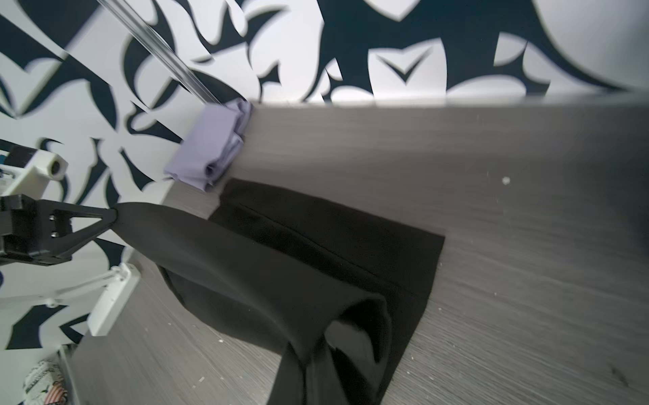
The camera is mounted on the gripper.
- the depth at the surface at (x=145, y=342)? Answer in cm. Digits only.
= 45.9
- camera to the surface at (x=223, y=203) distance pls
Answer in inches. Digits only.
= 19.9
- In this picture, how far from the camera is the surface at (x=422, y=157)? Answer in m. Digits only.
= 0.340
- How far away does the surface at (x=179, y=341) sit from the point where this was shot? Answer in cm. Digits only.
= 41.7
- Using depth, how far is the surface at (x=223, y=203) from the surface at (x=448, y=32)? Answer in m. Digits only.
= 0.480
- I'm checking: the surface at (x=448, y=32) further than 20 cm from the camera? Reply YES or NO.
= YES
